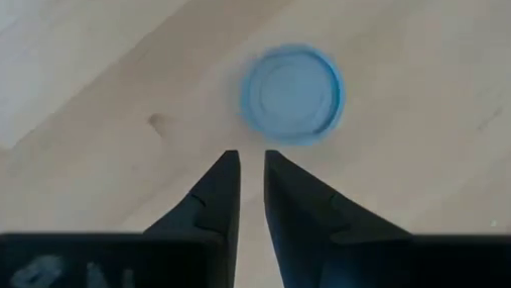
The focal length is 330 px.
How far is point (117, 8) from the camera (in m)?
0.237
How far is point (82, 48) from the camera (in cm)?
23.8
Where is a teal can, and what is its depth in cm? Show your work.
Position in the image: (290, 95)
Opposite edges: (240, 94), (344, 94)
Span in the image = 344 - 240 = 104 px
Physical span ≈ 7.1 cm
Distance = focal length × physical span / span in the image = 330 × 7.1 / 104 = 22.5 cm
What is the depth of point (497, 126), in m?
0.245
